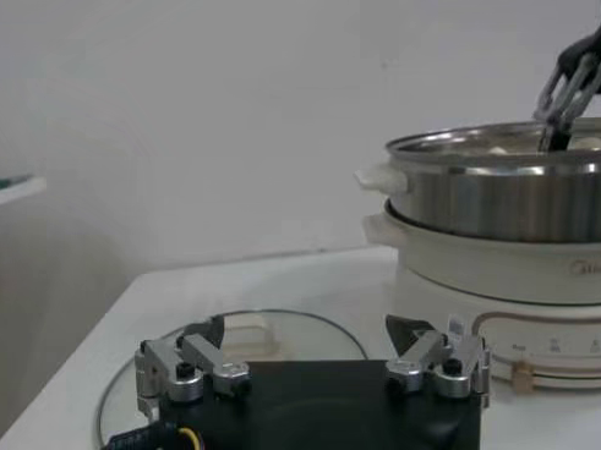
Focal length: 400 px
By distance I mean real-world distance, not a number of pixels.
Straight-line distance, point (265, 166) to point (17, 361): 26.4 inches.
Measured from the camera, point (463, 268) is 14.6 inches away.
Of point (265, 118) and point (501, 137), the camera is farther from point (265, 118).
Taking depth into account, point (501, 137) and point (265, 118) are 14.8 inches apart.
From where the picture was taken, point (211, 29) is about 26.2 inches away.
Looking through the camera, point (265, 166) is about 28.9 inches away.
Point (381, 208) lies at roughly 30.1 inches from the camera.
